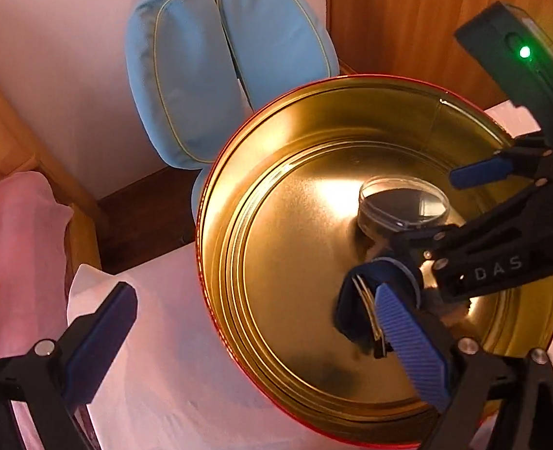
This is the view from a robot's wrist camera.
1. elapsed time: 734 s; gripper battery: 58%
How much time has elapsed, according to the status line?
734 seconds have elapsed.
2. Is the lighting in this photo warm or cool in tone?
Mostly warm
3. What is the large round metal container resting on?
A surface covered in white cloth
4. Do you think the round red tin located at (239, 185) or the point located at (20, 224) is closer to the camera?
round red tin
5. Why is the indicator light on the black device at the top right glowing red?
It isn't red; it's glowing green.
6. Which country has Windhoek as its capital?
Namibia
